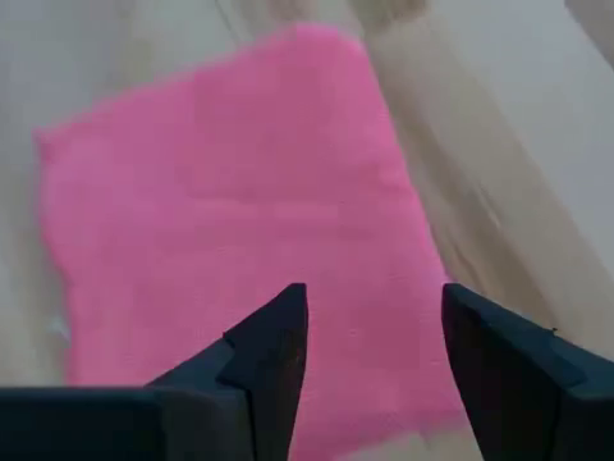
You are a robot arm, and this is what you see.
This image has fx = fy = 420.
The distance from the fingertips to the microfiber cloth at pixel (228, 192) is 3.1 inches.
